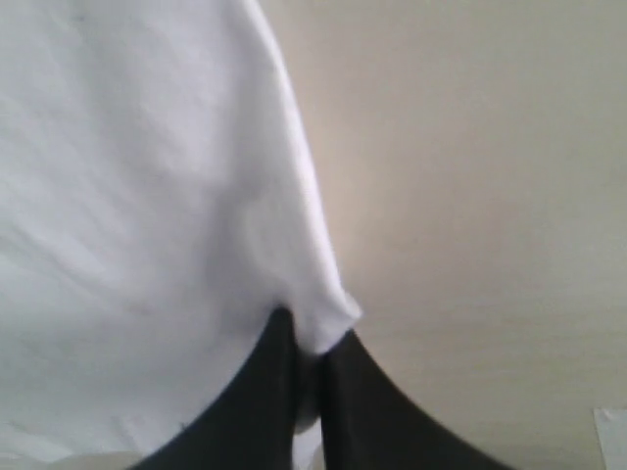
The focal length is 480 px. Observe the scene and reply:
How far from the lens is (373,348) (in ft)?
0.396

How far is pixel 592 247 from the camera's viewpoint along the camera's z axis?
92 millimetres

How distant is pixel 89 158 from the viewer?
0.096m

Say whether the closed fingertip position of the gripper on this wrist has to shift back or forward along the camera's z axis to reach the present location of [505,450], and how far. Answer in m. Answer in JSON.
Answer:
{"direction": "forward", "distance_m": 0.028}

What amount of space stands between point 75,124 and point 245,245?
0.040 m

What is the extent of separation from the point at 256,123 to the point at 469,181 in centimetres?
3.9

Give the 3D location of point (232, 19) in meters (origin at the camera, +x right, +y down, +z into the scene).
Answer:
(-0.012, -0.030, 0.074)

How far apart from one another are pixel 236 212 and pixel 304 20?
4.2cm

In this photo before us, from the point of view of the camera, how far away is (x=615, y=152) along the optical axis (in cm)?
7.9

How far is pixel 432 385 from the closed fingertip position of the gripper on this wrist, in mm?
34

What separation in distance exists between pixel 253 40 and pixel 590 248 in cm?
7.2

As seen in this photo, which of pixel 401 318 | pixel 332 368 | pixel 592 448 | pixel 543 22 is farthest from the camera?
pixel 592 448

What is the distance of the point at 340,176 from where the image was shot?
0.291 feet

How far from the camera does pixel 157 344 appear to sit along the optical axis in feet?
0.447

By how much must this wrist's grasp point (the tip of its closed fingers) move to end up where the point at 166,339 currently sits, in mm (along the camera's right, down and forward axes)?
(-42, 0, 14)

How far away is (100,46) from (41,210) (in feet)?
0.151

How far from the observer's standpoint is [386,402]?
0.077 metres

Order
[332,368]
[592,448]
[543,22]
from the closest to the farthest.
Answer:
1. [543,22]
2. [332,368]
3. [592,448]

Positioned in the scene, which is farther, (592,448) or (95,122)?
(592,448)

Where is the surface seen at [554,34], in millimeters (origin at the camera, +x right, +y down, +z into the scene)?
(34, -26, 69)

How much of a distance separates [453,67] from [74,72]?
0.063 m

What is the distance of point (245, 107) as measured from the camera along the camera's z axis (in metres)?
0.083

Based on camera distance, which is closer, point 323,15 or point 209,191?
point 323,15

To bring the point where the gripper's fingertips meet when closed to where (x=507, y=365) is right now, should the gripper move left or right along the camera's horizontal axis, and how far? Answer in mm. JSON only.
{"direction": "right", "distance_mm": 47}

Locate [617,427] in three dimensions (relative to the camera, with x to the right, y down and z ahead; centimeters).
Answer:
(8.3, 5.7, 13.1)

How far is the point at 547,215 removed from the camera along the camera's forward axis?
8.9 centimetres

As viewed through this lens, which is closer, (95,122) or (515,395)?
(95,122)
